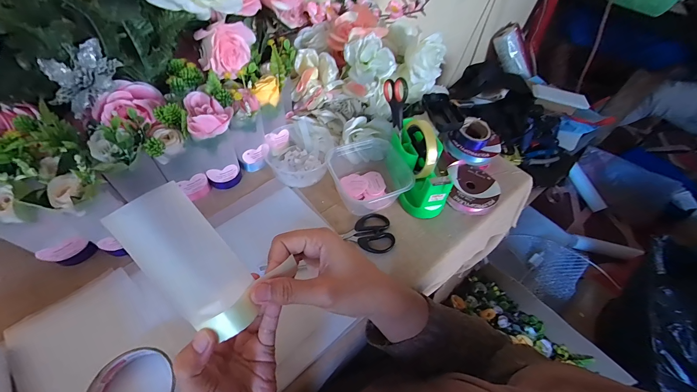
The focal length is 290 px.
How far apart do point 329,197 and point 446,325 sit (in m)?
0.252

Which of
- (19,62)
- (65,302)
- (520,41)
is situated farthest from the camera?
(520,41)

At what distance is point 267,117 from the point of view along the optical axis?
0.470 m

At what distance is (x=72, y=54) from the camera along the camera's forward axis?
1.127 ft

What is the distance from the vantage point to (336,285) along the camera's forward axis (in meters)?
0.231

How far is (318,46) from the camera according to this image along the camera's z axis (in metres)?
0.521

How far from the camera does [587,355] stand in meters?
0.720

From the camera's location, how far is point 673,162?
4.496 ft

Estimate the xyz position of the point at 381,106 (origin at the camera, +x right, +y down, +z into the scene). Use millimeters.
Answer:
(62, -171, 556)

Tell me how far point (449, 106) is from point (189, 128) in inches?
17.35

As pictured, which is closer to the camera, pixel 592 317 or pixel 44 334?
pixel 44 334

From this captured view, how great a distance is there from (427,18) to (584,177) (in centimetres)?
95.2

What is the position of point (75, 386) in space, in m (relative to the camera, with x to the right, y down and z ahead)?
(-0.285, 0.200, 0.306)

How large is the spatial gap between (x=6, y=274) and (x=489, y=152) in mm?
728

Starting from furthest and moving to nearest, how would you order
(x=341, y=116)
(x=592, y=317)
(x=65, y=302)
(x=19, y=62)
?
(x=592, y=317) > (x=341, y=116) > (x=65, y=302) > (x=19, y=62)

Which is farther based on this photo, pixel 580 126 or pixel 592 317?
pixel 580 126

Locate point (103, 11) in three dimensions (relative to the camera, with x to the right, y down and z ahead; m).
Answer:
(-0.262, -0.197, 0.313)

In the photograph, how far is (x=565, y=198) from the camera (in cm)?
130.1

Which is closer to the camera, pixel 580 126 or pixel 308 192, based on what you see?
pixel 308 192

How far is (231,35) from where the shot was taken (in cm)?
38.7

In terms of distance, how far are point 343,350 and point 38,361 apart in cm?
33.1

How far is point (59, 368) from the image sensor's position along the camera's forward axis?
1.037 ft

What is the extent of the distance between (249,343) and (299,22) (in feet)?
1.647
